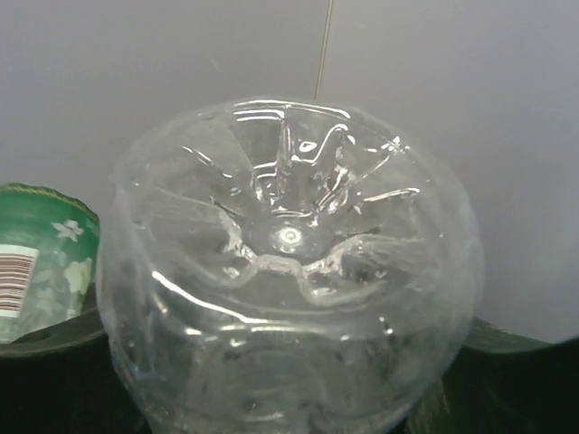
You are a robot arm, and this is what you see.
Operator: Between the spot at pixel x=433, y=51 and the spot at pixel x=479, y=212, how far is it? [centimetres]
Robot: Approximately 11.1 cm.
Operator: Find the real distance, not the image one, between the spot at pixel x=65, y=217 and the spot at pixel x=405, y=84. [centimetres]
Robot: Approximately 23.7 cm.
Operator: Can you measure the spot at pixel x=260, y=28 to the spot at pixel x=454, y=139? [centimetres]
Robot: Approximately 17.7 cm.
